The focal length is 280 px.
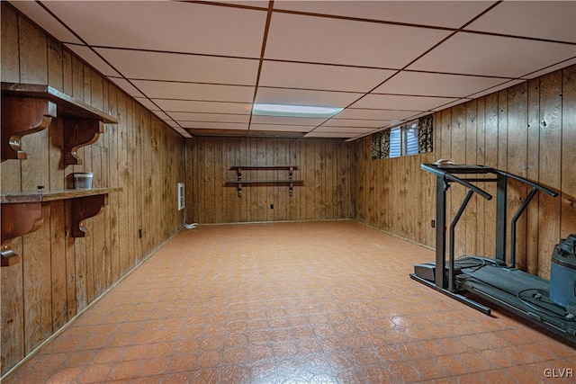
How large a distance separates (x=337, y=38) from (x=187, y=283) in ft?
8.41

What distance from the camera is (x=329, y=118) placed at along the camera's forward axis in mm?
4289

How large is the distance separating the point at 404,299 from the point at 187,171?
5.33 metres

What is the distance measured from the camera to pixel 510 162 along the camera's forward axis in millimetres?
2924

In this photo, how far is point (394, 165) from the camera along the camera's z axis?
5.09m

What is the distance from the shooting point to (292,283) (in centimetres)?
285

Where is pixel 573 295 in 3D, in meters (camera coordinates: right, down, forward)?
(1.83, 0.66, 1.81)

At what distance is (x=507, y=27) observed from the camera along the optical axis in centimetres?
171

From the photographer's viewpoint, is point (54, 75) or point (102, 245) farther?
point (102, 245)

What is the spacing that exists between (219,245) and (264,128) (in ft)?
7.44

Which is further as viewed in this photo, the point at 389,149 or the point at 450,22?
the point at 389,149

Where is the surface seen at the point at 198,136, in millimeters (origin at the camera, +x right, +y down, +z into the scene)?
(-2017, -1257, 6352)

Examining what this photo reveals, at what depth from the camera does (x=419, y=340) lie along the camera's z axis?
1846 mm

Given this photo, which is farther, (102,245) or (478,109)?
(478,109)

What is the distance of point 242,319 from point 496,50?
271 centimetres

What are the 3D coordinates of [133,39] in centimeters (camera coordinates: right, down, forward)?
(-101, -100, 184)

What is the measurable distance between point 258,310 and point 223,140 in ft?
16.1

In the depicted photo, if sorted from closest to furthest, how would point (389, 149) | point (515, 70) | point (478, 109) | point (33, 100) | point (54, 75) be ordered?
point (33, 100) < point (54, 75) < point (515, 70) < point (478, 109) < point (389, 149)

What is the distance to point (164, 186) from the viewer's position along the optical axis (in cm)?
470

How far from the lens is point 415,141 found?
14.8 ft

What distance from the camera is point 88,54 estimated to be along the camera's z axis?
6.82 feet

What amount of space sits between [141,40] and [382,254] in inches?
141

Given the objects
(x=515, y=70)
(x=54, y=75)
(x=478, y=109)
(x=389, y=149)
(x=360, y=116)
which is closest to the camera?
(x=54, y=75)
